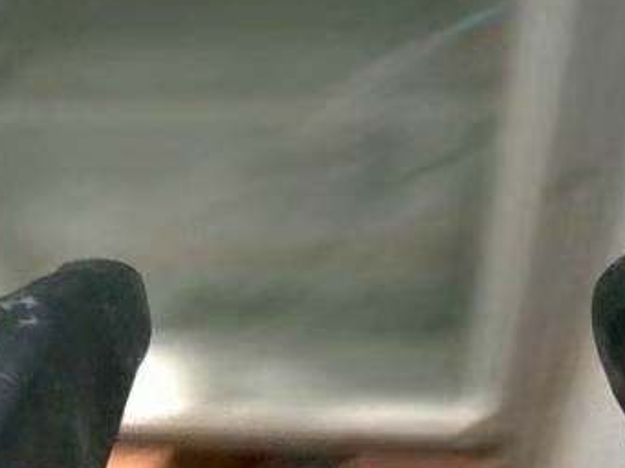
Question: 100 cm — is the point at x=525, y=384 closer than that to the camera?
Answer: yes

Question: Estimate depth: the point at x=26, y=358. Answer in centimetres.
Answer: About 6.8 cm.

Question: Give me the range from the camera to the point at x=596, y=142. Answer in centimetres.
Answer: I'd say 34.8 cm.

Question: Tell me how far into the scene the point at x=503, y=74 sits, measured from the camera. Answer in centimetres.
Answer: About 46.0 cm.

Question: Please tell me the depth of the point at x=592, y=131 as seen from the camera. Answer in centimetres.
Answer: Looks like 34.7 cm.

Question: From the point at x=26, y=358, how far is the point at x=525, y=384 (centimetres)?
Answer: About 44.2 cm, straight-line.

